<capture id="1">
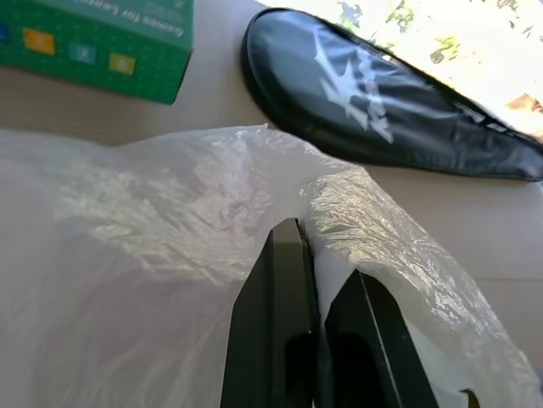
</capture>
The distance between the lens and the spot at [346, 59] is 18.8 inches.
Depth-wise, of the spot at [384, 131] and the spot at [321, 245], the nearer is the spot at [321, 245].
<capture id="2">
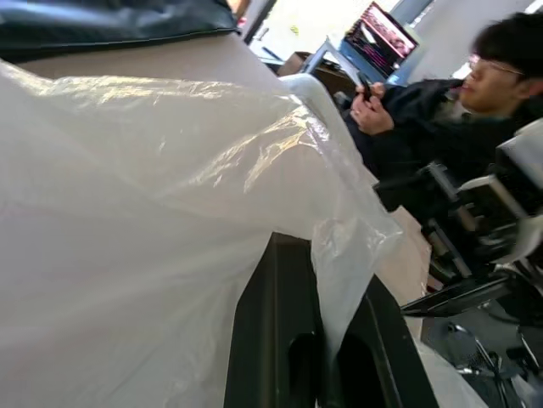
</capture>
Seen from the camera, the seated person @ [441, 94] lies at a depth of 41.0 inches.
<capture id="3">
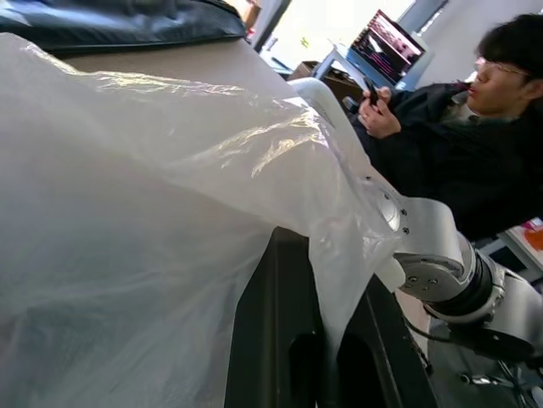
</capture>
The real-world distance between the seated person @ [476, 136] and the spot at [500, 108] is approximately 4.1 inches.
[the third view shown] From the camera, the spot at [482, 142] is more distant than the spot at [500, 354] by 24.5 inches.
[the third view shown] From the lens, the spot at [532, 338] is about 10.5 inches away.
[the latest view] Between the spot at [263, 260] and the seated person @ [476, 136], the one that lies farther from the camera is the seated person @ [476, 136].
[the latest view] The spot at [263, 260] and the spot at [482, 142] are 40.5 inches apart.
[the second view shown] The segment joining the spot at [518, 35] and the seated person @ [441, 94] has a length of 9.6 inches.
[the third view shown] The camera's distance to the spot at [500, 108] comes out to 36.1 inches.
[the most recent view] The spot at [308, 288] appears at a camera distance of 2.5 inches.
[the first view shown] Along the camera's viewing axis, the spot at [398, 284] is 2.7 inches out.
